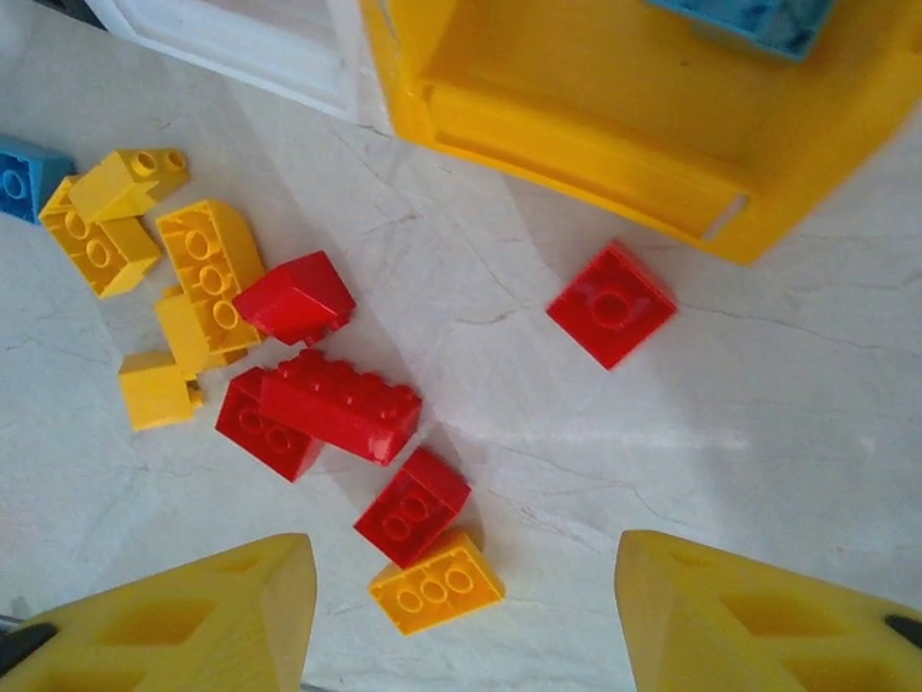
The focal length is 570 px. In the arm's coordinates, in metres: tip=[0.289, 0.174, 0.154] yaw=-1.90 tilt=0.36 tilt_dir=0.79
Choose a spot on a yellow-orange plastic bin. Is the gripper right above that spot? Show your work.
Yellow-orange plastic bin: at (576, 130)
Spot straight below the gripper: (577, 332)
Gap right in the picture ~ 0.002 m
Gap up in the picture ~ 0.071 m
Picture right, in the arm's axes = (cos(yaw), sin(yaw)) = (cos(-1.90), sin(-1.90)) = (-0.323, -0.946)
Picture up, in the arm's axes = (-sin(yaw), cos(yaw)) = (0.946, -0.323)
Move = gap right * picture right + gap up * picture up = 0.002 * (-0.323, -0.946) + 0.071 * (0.946, -0.323) = (0.067, -0.025) m
Target = tip + move = (0.289, 0.174) + (0.067, -0.025) = (0.356, 0.149) m
Distance to move = sqrt(0.067**2 + (-0.025)**2) = 0.072 m
Lined up (within 0.02 m)? 0.072 >= 0.02, so no
